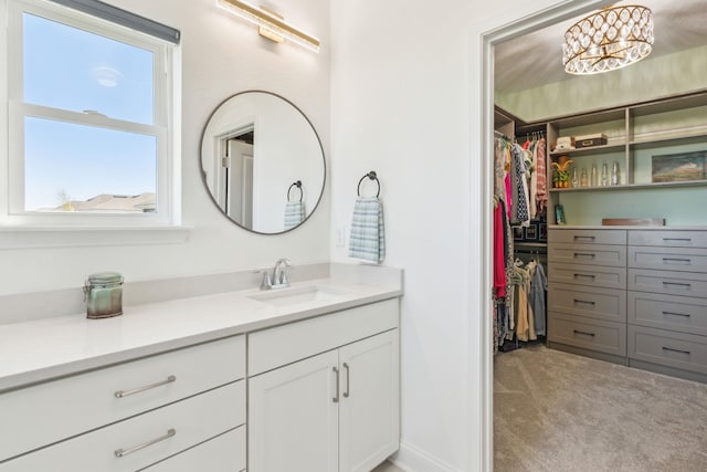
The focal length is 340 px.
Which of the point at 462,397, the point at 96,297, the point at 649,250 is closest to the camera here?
the point at 96,297

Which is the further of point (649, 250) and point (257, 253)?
point (649, 250)

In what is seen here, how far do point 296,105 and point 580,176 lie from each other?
3.06 meters

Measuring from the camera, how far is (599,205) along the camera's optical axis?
3463 millimetres

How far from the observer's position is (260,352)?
1.25 m

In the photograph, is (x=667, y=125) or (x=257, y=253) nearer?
(x=257, y=253)

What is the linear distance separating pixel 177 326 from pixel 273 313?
331 millimetres

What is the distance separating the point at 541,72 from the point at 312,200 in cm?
289

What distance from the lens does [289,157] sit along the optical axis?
6.72ft

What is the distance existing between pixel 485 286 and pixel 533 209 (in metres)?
2.25

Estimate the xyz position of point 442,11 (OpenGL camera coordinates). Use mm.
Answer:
(431, 1088, -1667)

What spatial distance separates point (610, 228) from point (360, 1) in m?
2.79

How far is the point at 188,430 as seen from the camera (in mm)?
1062

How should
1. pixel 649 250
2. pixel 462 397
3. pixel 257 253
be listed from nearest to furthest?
pixel 462 397 < pixel 257 253 < pixel 649 250

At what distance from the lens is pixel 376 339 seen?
5.56 ft

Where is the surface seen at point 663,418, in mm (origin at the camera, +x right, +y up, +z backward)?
(1985, -1167, -2201)

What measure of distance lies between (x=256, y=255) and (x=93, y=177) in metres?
0.80

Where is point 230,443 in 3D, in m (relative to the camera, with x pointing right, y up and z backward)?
(-0.42, -0.70, -1.16)

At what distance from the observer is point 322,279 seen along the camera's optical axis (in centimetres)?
218

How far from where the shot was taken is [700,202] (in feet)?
9.57

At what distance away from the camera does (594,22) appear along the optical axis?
2.26 meters

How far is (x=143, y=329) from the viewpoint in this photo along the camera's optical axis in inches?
43.8

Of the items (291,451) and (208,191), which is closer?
(291,451)
